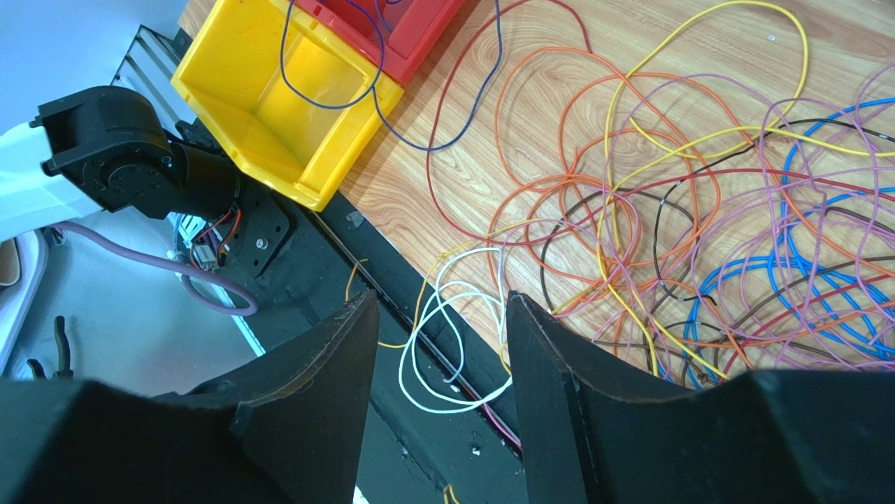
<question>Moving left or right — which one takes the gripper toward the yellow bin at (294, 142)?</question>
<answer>Left</answer>
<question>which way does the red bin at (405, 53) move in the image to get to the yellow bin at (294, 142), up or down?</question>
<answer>Down</answer>
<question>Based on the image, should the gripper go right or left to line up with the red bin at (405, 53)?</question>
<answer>Left</answer>
